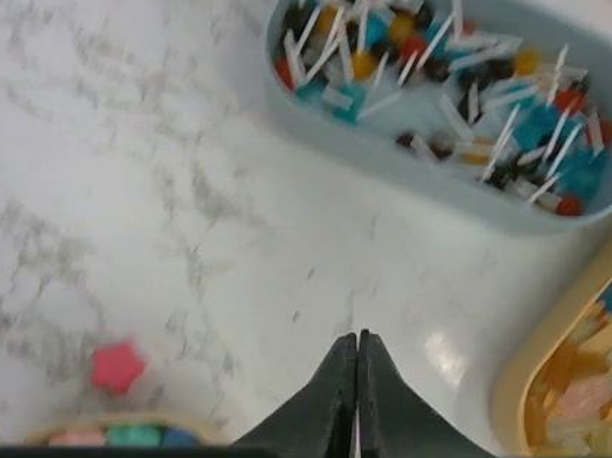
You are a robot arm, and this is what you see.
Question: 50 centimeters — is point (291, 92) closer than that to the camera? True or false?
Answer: True.

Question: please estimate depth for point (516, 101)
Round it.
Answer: Approximately 30 centimeters.

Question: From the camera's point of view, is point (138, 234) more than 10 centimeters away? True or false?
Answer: True.

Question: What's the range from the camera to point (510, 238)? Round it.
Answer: Approximately 30 centimeters.

